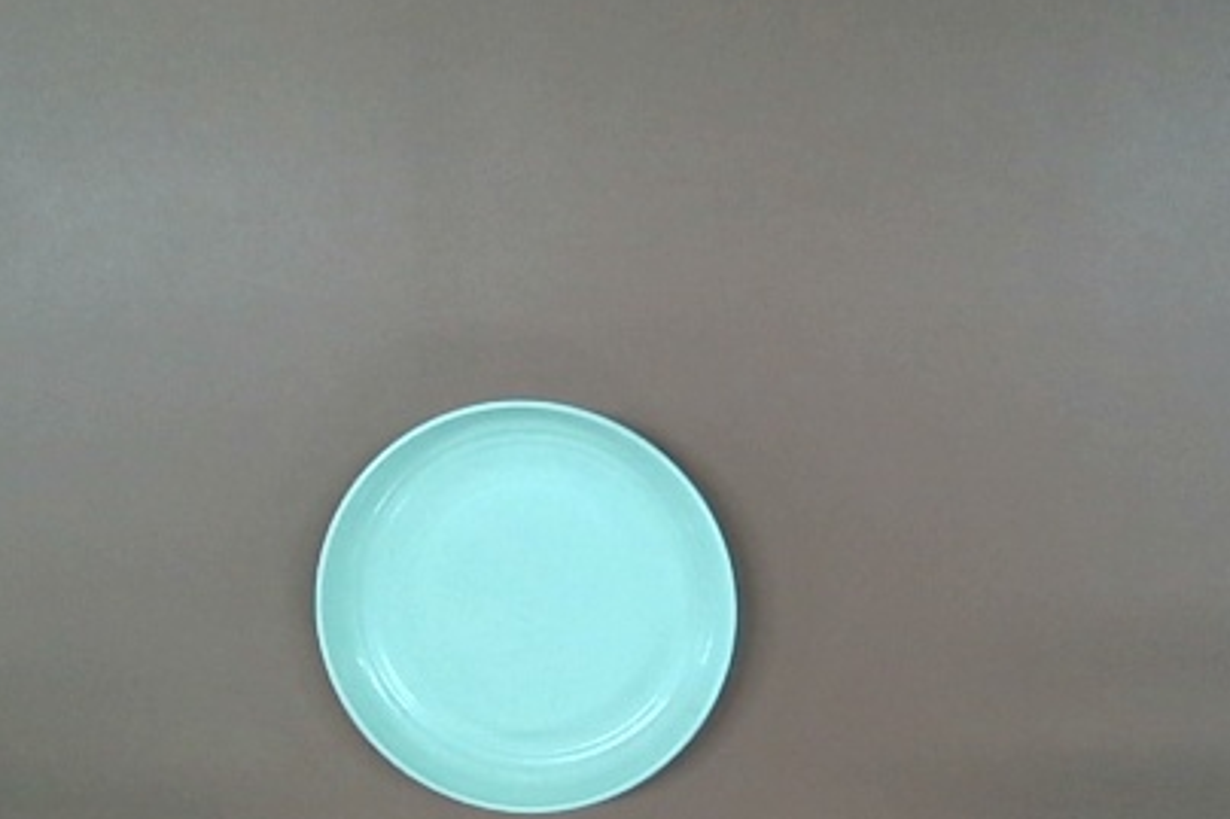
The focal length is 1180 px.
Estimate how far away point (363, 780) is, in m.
0.596
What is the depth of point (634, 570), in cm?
56.5
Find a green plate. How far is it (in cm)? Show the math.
Position in the image: (528, 610)
Edge pixels: (315, 608), (738, 608)
Size in pixels = 738 − 315 = 423 px
True size ≈ 20.0 cm
Distance from the camera = focal length × true size ÷ size in pixels = 1180 × 20.0 ÷ 423 = 55.8 cm
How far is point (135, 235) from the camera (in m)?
0.557
